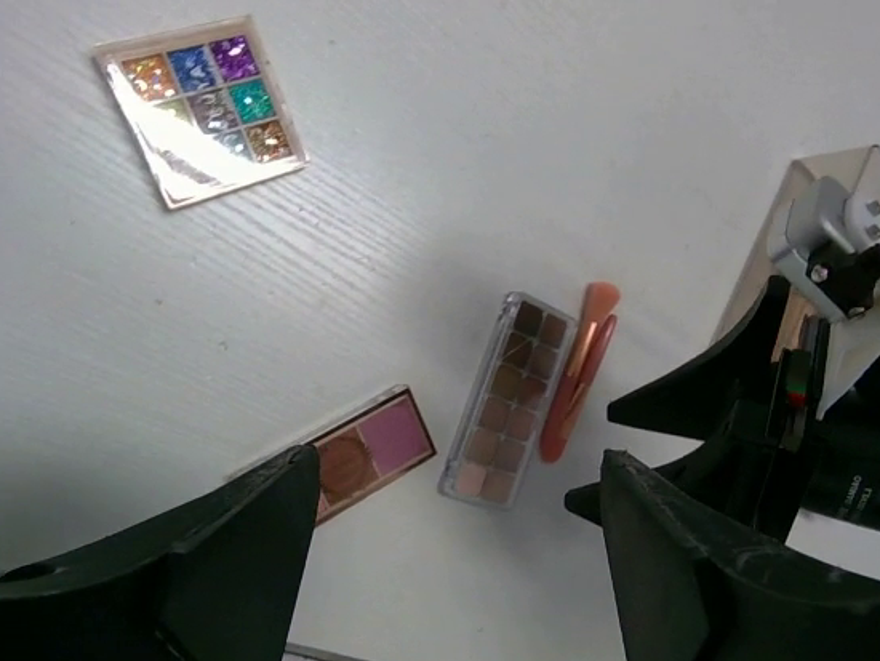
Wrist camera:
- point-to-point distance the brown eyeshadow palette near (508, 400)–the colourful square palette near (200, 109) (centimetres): 22.6
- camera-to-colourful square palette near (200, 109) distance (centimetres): 28.7
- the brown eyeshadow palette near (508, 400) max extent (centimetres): 13.1
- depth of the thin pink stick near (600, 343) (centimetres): 41.8
